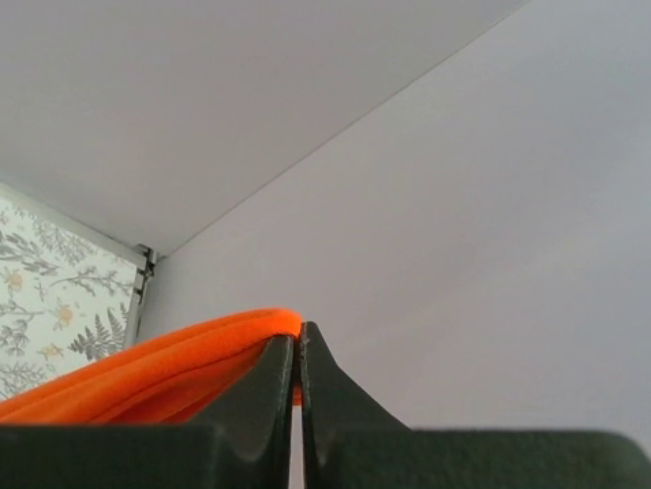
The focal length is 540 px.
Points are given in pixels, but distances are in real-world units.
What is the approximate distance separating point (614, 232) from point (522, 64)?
178 millimetres

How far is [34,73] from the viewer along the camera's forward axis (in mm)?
479

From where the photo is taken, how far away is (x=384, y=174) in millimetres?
486

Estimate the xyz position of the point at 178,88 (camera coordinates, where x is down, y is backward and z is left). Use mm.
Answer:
(-148, -506, 140)

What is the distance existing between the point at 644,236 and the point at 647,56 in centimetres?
13.4

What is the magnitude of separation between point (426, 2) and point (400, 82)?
3.09 inches

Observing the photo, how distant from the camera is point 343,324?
1.424ft

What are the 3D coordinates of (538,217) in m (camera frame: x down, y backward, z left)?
(-0.017, -0.362, -0.141)

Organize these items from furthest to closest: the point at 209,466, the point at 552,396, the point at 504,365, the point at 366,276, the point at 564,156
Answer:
the point at 366,276
the point at 564,156
the point at 504,365
the point at 552,396
the point at 209,466

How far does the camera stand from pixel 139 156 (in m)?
0.56

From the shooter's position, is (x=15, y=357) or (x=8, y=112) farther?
(x=8, y=112)

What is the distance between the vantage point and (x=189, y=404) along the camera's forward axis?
0.451ft

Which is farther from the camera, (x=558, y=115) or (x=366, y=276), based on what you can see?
(x=366, y=276)

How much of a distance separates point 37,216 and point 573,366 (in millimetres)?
530

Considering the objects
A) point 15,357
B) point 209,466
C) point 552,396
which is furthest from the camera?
point 15,357

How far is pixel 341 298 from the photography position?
0.45 m

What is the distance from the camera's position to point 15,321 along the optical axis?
1.607 ft

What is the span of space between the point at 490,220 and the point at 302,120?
23.9cm

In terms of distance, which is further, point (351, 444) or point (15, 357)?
point (15, 357)

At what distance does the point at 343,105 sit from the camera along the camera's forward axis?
0.54 meters

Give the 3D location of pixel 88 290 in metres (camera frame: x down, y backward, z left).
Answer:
(0.050, -0.569, 0.258)

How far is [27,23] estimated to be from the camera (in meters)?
0.45

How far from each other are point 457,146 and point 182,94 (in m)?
0.26
